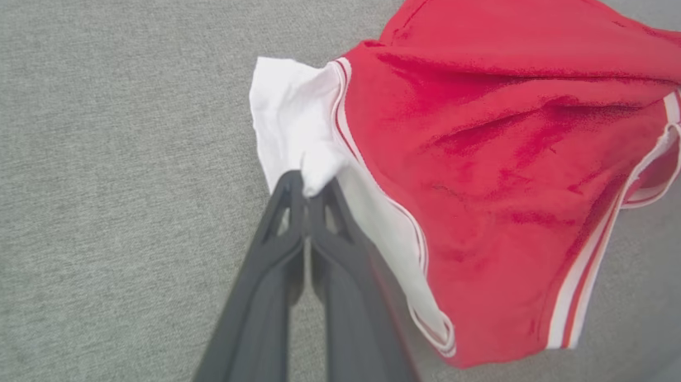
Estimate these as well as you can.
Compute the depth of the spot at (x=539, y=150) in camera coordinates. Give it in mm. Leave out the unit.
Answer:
274
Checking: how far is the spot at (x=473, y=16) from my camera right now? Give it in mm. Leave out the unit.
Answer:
319
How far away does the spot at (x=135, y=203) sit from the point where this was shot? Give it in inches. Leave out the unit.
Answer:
7.7
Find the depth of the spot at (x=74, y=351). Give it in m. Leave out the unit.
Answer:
0.168
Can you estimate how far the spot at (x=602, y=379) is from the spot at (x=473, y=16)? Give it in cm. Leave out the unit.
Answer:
26.5
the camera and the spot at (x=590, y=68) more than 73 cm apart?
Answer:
No.
